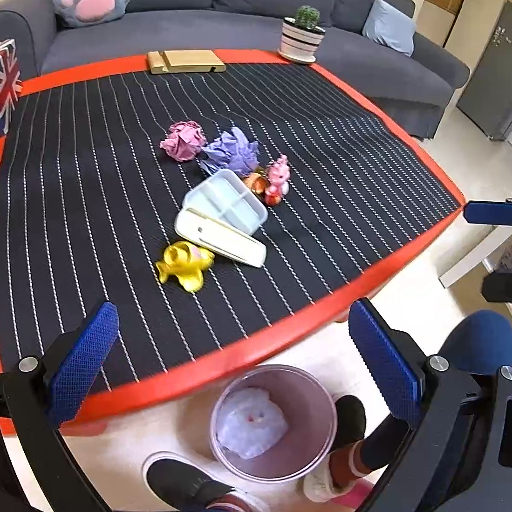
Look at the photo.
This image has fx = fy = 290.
Which has less clearance from the photo's top edge, the pink figurine or the yellow toy?
Answer: The pink figurine
After swapping the positions of the crumpled pink paper ball at pixel (182, 140) and the pink figurine in an editor, which side of the pink figurine is the crumpled pink paper ball at pixel (182, 140) on, left or right?
Answer: Right
Should I tell a person facing the camera to turn to their right from the crumpled pink paper ball at pixel (182, 140) to find the pink figurine?
Answer: No
